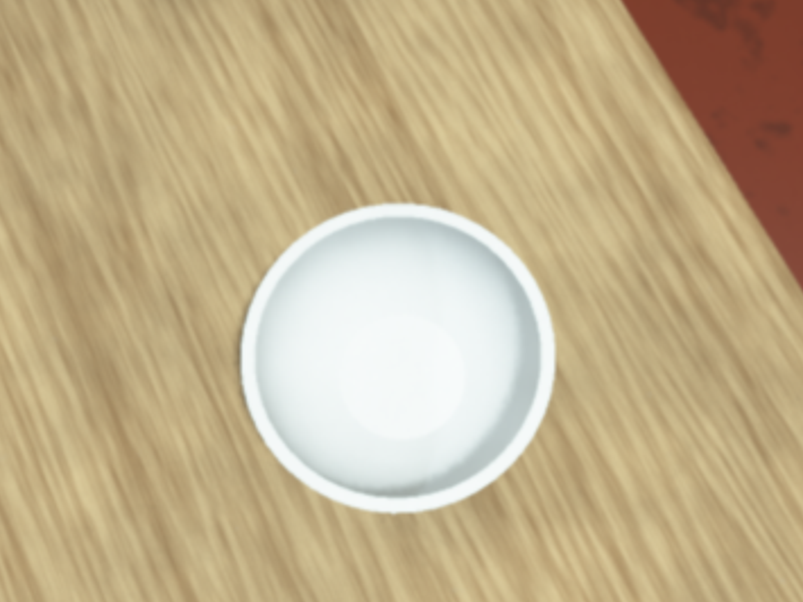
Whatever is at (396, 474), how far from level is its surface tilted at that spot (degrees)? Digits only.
52
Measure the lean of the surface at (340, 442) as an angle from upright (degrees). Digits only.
44
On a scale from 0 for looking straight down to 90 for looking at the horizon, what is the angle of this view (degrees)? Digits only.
14
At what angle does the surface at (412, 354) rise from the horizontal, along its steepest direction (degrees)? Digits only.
0
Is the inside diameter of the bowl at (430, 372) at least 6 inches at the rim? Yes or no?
No.
